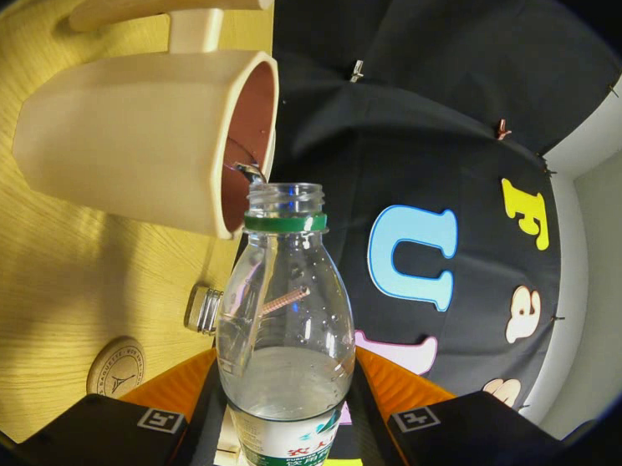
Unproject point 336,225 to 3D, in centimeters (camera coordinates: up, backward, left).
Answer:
(2.5, -75.0, -7.0)

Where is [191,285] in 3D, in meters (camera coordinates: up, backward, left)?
(-0.083, -0.346, 0.164)

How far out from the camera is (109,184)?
2.71 inches

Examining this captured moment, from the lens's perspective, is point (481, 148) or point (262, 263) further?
point (481, 148)

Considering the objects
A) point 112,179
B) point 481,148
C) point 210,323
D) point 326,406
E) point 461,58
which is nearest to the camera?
point 112,179

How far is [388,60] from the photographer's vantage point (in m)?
0.735

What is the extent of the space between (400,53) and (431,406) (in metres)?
1.011

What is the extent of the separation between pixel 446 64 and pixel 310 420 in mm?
1074

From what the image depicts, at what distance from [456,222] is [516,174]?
0.544 m

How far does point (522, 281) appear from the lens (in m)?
0.774

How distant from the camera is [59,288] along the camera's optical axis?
114mm

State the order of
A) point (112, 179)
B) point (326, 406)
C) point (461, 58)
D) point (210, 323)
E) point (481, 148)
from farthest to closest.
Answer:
point (481, 148) > point (461, 58) > point (210, 323) > point (326, 406) > point (112, 179)

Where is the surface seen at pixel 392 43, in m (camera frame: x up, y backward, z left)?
(0.700, -0.651, -0.281)

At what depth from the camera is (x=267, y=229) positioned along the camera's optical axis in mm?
95

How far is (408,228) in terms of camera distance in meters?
0.774

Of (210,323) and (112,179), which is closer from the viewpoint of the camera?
(112,179)

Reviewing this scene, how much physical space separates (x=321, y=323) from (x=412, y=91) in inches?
42.55

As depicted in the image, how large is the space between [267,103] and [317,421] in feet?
0.537

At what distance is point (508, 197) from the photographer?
0.890 m

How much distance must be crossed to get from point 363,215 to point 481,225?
44.5cm

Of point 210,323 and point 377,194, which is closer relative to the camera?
point 210,323

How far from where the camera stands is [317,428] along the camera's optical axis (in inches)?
3.64

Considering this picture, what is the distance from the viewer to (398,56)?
0.704 m
